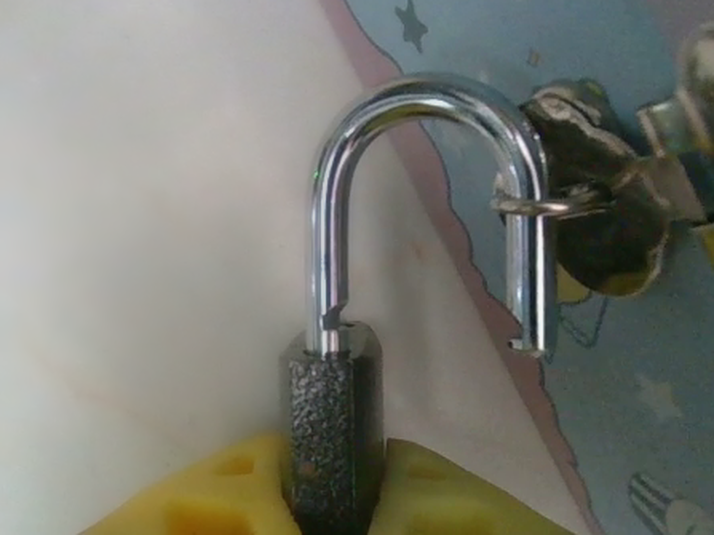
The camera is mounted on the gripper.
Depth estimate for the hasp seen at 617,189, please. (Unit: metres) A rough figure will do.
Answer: 0.07
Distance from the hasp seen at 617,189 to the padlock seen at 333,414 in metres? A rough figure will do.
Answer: 0.04
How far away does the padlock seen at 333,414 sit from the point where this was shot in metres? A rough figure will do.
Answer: 0.07
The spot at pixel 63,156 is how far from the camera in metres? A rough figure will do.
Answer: 0.09
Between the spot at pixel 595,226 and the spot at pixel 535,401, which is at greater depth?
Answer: spot at pixel 535,401
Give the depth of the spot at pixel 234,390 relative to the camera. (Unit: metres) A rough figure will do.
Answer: 0.10
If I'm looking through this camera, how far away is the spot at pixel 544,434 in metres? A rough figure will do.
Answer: 0.11
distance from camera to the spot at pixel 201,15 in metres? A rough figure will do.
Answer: 0.10
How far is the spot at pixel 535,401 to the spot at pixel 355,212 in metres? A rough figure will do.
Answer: 0.04
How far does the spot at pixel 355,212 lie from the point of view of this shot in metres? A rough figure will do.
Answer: 0.10
